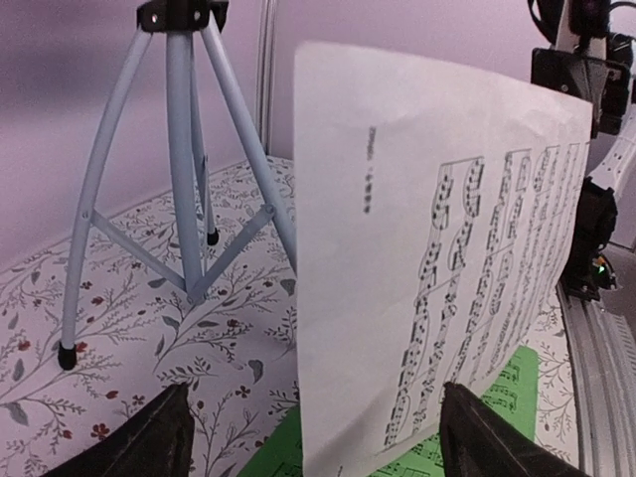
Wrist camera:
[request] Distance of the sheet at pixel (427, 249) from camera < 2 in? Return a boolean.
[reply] false
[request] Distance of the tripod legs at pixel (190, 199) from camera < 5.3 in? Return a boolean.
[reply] false
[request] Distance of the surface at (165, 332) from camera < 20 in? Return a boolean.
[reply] true
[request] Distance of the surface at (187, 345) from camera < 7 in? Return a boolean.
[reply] false
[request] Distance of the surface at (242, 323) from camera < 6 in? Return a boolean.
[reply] false
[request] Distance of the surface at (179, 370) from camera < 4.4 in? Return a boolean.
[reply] false
